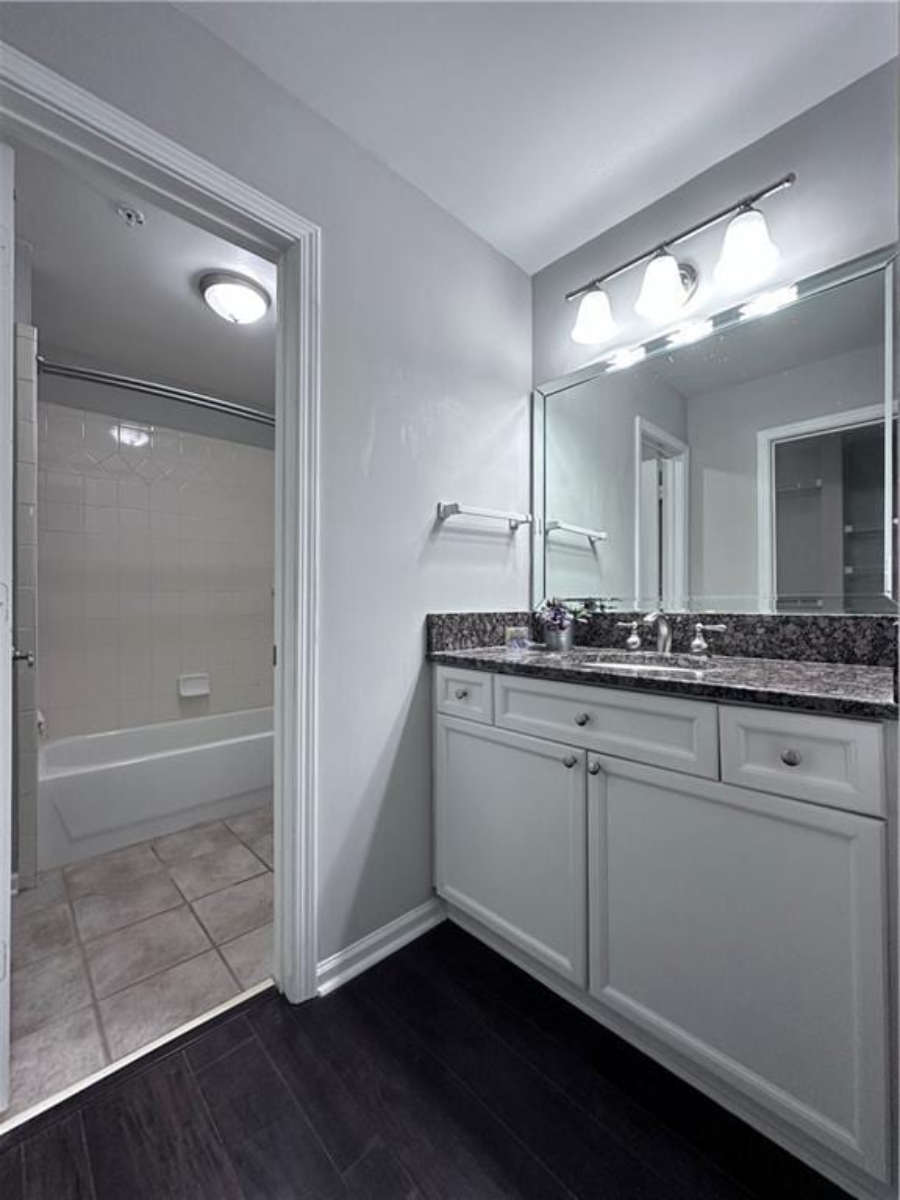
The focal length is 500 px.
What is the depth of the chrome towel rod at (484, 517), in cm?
171.5
